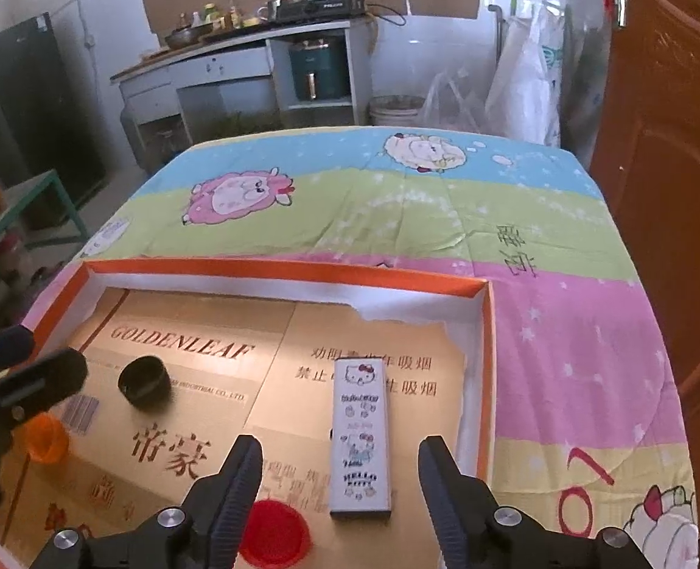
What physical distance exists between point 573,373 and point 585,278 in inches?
3.53

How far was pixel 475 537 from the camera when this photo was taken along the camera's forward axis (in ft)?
0.207

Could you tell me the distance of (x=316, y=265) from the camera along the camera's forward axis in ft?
0.687

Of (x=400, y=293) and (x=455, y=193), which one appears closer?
(x=400, y=293)

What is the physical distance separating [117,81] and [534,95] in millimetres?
1824

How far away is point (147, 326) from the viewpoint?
0.230 metres

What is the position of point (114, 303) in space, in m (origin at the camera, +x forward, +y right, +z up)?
(0.255, -0.185, -0.008)

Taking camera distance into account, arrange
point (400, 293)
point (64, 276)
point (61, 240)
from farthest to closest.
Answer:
1. point (61, 240)
2. point (64, 276)
3. point (400, 293)

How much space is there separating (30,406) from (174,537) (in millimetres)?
80

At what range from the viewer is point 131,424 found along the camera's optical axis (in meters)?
0.173

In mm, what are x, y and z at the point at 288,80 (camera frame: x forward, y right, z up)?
(1477, -259, 913)

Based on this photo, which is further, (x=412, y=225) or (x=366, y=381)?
(x=412, y=225)

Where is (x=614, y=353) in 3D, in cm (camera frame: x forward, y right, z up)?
(18.7, 16.3, -3.5)

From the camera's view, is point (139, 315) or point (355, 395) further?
point (139, 315)

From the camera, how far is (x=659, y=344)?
0.187 metres

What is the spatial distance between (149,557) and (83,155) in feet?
9.766

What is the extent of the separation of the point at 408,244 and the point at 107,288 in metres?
0.246

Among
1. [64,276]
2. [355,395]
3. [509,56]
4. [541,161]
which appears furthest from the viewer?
[509,56]

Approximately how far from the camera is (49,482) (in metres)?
0.148

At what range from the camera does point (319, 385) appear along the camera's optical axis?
0.184 m

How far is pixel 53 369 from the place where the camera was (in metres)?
0.106

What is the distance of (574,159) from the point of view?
15.21 inches

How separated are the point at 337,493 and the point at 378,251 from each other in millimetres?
171
